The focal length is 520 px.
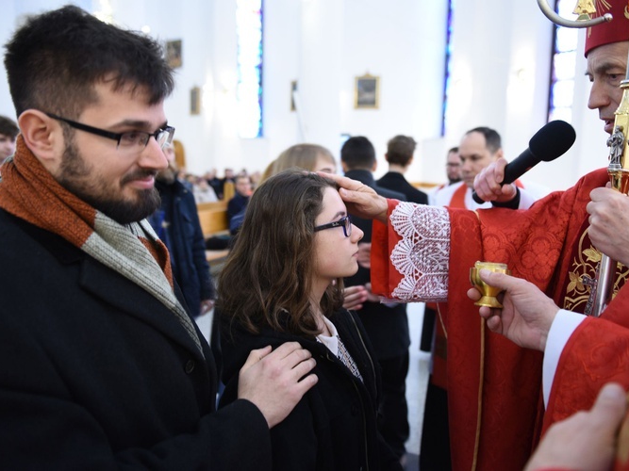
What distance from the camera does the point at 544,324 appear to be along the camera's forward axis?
4.28 ft

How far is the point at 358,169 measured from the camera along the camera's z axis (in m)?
3.52

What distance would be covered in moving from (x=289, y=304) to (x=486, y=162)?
3.10 metres

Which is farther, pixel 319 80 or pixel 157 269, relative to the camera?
pixel 319 80

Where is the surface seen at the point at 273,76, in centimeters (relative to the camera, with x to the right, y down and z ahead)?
(-136, -531, 1723)

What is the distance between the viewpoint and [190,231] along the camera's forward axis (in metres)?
3.73

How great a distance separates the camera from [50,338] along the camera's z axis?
967 mm

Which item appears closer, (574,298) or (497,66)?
(574,298)

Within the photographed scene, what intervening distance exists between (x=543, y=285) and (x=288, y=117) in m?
16.0

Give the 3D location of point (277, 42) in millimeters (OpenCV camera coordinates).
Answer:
(-1217, -6376, 17057)

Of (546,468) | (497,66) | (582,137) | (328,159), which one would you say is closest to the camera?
(546,468)

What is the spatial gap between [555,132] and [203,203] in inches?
345

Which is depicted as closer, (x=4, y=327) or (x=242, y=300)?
(x=4, y=327)

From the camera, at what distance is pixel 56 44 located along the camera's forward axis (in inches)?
42.8

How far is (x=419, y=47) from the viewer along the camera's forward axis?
1571 cm

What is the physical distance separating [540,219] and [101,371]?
1.48m

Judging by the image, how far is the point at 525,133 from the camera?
1050cm

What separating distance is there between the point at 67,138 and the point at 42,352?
1.47 feet

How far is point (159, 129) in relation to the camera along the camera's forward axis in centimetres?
124

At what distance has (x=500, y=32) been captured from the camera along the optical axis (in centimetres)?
1186

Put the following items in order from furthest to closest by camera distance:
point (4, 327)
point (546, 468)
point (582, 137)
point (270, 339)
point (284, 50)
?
point (284, 50), point (582, 137), point (270, 339), point (4, 327), point (546, 468)

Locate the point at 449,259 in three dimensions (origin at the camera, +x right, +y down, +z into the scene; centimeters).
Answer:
(49, 9, 186)

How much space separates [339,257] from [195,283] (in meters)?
2.31
